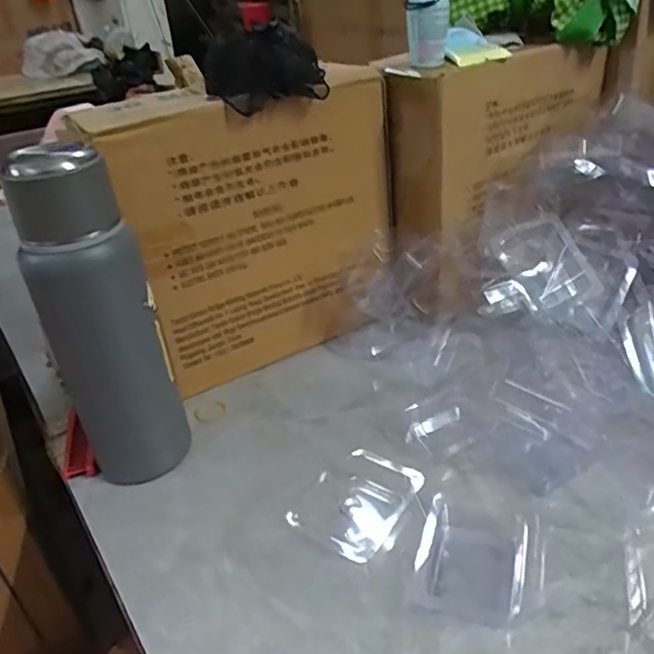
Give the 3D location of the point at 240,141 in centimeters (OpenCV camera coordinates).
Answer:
(-7.5, -16.0, 51.1)

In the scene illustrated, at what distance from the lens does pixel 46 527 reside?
1009mm

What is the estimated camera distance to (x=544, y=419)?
1.669 ft

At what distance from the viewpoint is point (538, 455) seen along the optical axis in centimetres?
48.5

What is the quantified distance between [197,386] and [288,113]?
28.3cm

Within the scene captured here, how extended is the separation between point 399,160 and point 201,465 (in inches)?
13.64

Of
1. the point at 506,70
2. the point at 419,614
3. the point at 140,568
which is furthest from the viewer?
the point at 506,70

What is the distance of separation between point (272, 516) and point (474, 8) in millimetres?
558

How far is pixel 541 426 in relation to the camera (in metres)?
0.51

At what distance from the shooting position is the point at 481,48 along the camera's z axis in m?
0.57

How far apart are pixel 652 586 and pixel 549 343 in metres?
0.23

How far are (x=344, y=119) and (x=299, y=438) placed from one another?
30.2 centimetres

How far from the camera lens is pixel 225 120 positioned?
1.625 ft

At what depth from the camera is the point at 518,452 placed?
0.49 metres

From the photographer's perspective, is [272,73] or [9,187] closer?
[9,187]

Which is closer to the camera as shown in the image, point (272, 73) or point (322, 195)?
point (272, 73)

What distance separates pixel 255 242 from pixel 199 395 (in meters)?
0.17

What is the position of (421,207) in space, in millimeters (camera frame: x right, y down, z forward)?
(96, -121, 599)

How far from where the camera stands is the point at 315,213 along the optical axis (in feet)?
1.95

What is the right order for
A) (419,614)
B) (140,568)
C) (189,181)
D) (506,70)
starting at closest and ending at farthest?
(419,614) < (140,568) < (189,181) < (506,70)

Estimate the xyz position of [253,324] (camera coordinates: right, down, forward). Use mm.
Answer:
(-76, -3, 617)

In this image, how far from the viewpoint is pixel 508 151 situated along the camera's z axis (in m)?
0.63

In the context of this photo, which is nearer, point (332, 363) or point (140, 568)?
point (140, 568)
